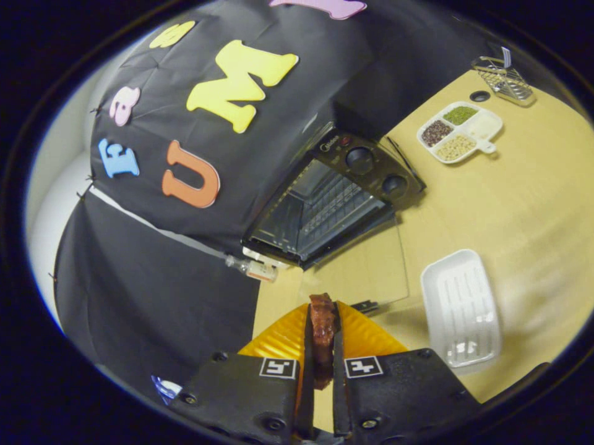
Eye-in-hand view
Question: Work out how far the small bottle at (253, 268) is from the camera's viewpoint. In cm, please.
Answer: Maybe 66.0 centimetres.

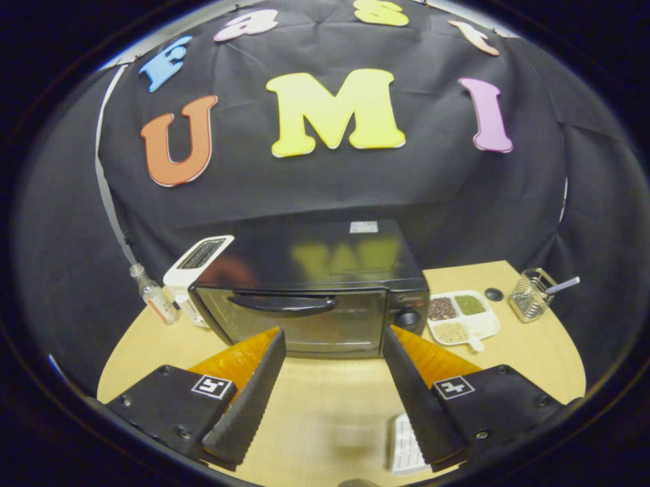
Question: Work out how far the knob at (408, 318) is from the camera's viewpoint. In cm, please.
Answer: Maybe 23.6 centimetres.

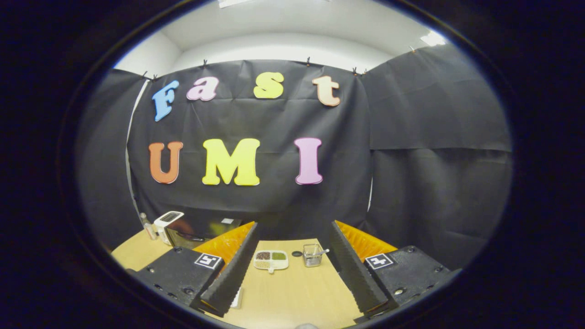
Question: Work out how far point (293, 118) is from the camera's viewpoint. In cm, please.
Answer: Maybe 85.7 centimetres.

